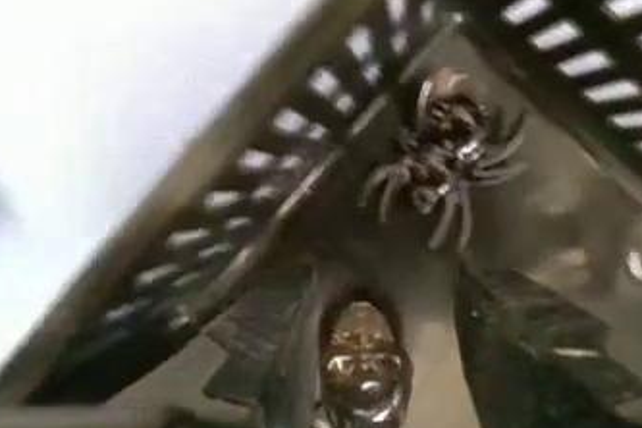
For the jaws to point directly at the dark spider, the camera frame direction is up.
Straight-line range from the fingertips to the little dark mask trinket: 2.3 centimeters.
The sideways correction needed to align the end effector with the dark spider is 1.4 centimeters to the right.
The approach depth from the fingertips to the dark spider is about 1.8 centimeters.
